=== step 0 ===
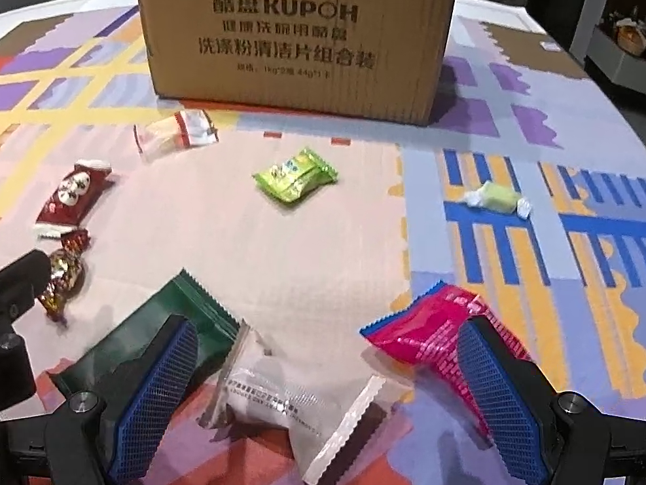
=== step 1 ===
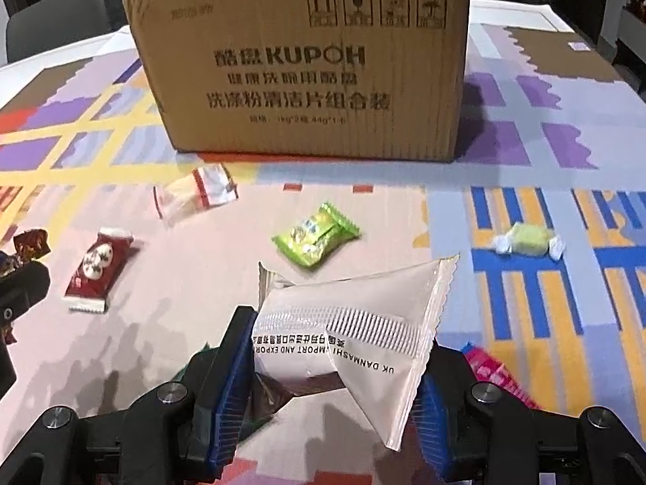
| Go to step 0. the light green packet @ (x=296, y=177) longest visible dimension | 46 millimeters. |
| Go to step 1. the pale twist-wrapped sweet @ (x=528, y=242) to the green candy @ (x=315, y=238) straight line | 130 millimeters. |
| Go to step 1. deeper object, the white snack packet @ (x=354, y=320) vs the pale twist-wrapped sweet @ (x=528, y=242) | The pale twist-wrapped sweet. |
